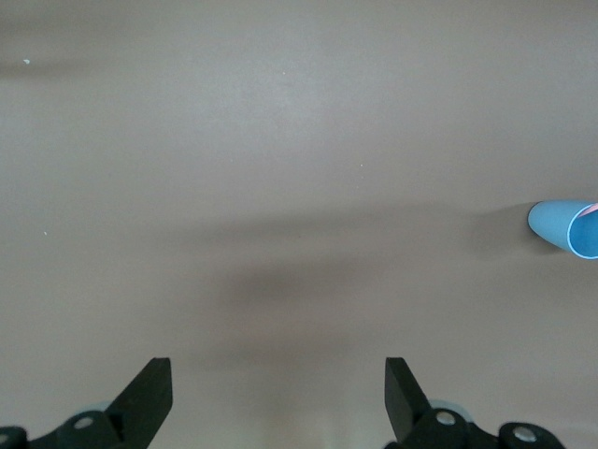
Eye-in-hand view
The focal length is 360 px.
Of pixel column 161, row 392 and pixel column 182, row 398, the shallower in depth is pixel column 161, row 392.
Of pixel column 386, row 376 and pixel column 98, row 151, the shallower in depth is pixel column 386, row 376.
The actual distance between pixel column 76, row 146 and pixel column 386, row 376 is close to 55.7 centimeters.
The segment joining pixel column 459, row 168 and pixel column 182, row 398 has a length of 60.4 centimeters.
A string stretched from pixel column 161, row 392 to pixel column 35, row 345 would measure 61.8 centimeters.
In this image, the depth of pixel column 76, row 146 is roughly 52.7 centimeters.
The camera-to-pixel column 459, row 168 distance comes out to 55.7 centimeters.
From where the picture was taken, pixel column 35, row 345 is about 60.0 centimeters away.
